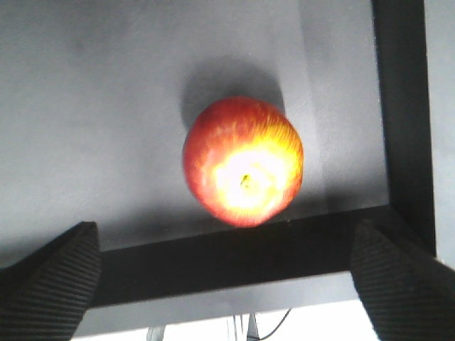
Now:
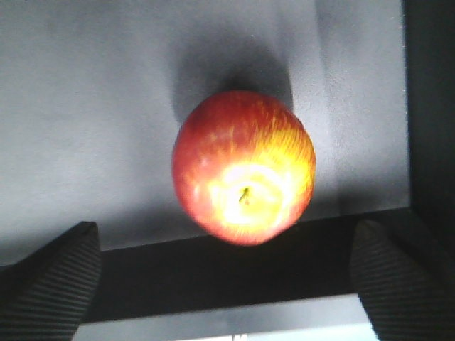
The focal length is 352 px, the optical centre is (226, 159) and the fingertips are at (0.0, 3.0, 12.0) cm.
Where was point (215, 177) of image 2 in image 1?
[220, 163]
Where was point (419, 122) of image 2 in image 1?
[392, 127]
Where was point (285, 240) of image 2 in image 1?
[279, 232]
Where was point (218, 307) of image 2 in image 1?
[221, 288]
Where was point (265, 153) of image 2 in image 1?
[261, 143]
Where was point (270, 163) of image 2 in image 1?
[266, 152]
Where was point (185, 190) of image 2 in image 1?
[195, 175]
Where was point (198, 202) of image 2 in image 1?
[206, 185]
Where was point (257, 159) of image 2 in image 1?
[255, 148]
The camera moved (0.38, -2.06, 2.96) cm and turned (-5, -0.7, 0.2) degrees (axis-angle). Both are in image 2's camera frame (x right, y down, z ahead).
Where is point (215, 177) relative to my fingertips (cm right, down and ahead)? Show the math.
In image 1: (220, 163)
Lens distortion: small
With the camera's turn undone = (220, 163) rotated by (5, 0.7, -0.2) degrees = (224, 132)
Parallax in y = 132 - 177 = -45 px
Pixels from centre = 132 - 159 = -27 px
Depth = (focal length * move down - pixels from centre * move ahead) / parallax = (352 * (-2.06) - (-27) * 2.96) / (-45) = (-725.12 - (-79.92)) / (-45) = -645.2 / (-45) = 14.3 cm
Right of the camera = (x - centre x) * depth / focal length = (215 - 226) * 14.3 / 352 = -0.4 cm
Down from the camera = (y - centre y) * depth / focal length = (177 - 159) * 14.3 / 352 = 0.7 cm
Offset = (right, down, depth) - fingertips = (-0.4, 0.7, 14.3) - (0.0, 3.0, 12.0) = (-0.4, -2.3, 2.3) cm
Would the fingertips close on that exact spot? no
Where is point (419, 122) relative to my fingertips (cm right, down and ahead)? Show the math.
In image 1: (392, 127)
Lens distortion: small
With the camera's turn undone = (392, 127) rotated by (5, 0.7, -0.2) degrees = (399, 95)
Parallax in y = 95 - 122 = -27 px
Pixels from centre = 95 - 159 = -64 px
Depth = (focal length * move down - pixels from centre * move ahead) / parallax = (352 * (-2.06) - (-64) * 2.96) / (-27) = (-725.12 - (-189.44)) / (-27) = -535.68 / (-27) = 19.8 cm
Right of the camera = (x - centre x) * depth / focal length = (419 - 226) * 19.8 / 352 = 10.9 cm
Down from the camera = (y - centre y) * depth / focal length = (122 - 159) * 19.8 / 352 = -2.1 cm
Offset = (right, down, depth) - fingertips = (10.9, -2.1, 19.8) - (0.0, 3.0, 12.0) = (10.9, -5.1, 7.8) cm
Would the fingertips close on that exact spot? no
